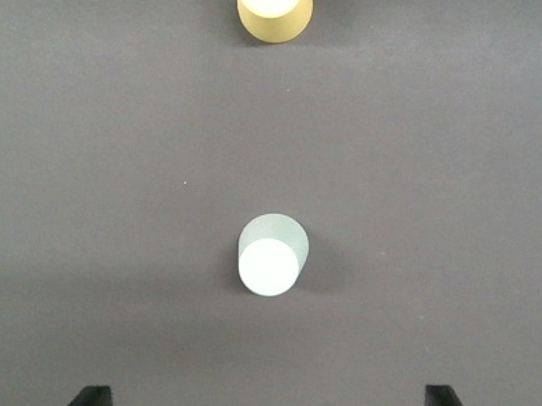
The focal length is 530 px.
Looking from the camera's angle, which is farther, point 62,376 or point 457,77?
point 62,376

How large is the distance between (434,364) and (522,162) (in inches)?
9.60

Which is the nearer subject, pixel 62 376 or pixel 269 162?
pixel 269 162

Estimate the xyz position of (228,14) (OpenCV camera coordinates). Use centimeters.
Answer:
(-4.3, -19.2, 54.6)

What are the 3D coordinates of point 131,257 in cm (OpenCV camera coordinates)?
(-15.4, 6.0, 59.3)

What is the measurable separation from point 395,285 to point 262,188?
7.15 inches

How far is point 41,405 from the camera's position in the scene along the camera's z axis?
62.8cm

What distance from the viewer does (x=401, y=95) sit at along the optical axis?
1.797ft

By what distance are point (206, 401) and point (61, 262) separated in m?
0.23

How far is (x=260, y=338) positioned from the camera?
1.966ft

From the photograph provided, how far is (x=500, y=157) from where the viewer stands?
0.55 metres

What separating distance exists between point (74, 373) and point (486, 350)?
0.47 meters

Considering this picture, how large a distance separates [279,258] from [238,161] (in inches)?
5.19

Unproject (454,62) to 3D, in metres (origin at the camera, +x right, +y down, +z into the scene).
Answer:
(0.189, -0.144, 0.539)

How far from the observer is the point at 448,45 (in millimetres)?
537

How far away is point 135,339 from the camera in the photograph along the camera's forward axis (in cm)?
60.8

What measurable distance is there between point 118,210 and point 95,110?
0.11m

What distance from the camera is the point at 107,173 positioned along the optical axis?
0.58m

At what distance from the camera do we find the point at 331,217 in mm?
572

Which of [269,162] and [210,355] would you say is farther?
[210,355]

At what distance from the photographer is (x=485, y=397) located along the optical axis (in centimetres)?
59.4
